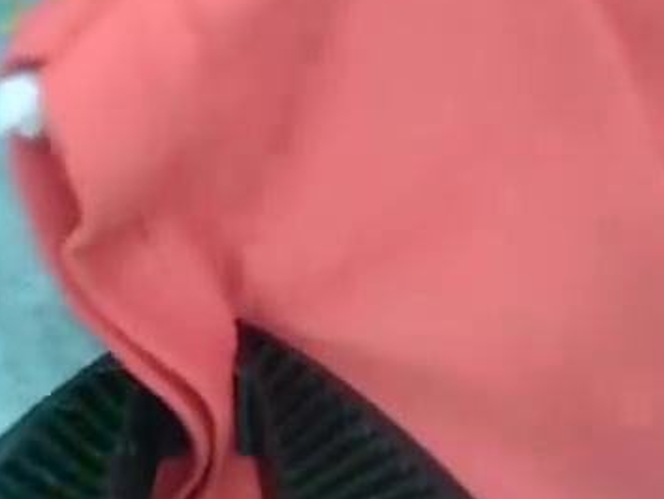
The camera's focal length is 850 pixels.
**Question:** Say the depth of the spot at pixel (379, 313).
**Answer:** Approximately 12.3 centimetres.

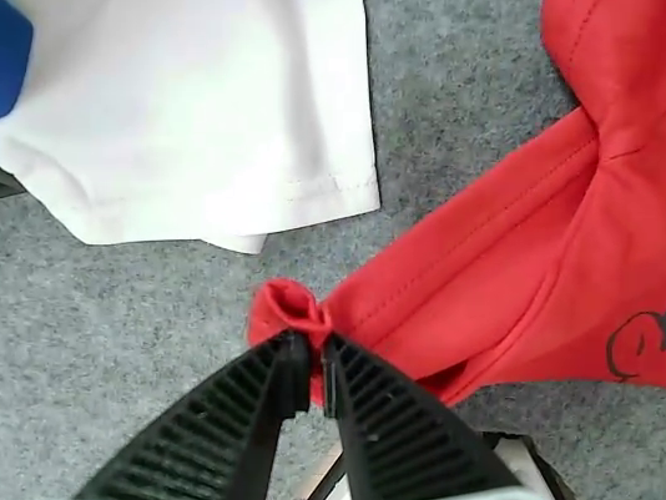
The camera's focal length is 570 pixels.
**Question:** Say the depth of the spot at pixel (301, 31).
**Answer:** Approximately 18.9 centimetres.

